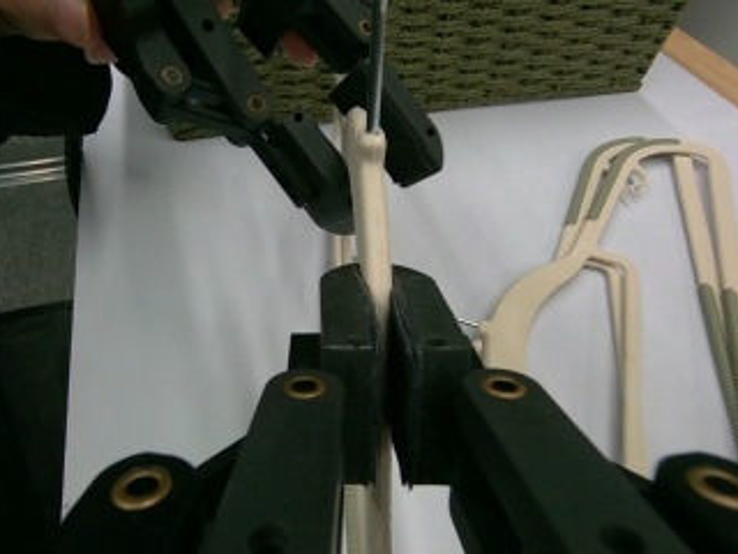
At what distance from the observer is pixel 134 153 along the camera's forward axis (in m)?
0.321

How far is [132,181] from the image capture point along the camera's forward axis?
30.4cm

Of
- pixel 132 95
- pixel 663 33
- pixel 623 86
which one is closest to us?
pixel 132 95

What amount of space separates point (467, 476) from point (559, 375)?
0.191 m

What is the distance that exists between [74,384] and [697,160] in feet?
1.366

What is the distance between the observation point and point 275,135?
14.2 centimetres

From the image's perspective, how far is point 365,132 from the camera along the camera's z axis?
117 mm

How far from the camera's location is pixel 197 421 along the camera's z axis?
21.2 centimetres

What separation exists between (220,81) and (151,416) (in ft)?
0.492

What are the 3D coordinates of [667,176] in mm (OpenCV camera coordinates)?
(203, -69, 358)

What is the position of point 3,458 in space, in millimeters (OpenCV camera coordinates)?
(-229, 114, 294)

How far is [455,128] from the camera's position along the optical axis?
37.2 centimetres

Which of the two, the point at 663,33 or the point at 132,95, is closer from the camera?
the point at 132,95

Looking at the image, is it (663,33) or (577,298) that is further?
(663,33)

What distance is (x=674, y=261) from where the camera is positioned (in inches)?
12.01

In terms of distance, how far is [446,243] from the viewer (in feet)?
0.970

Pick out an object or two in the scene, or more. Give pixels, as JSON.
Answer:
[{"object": "cream hanger", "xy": [372, 218]}]

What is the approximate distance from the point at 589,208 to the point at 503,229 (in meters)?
0.057
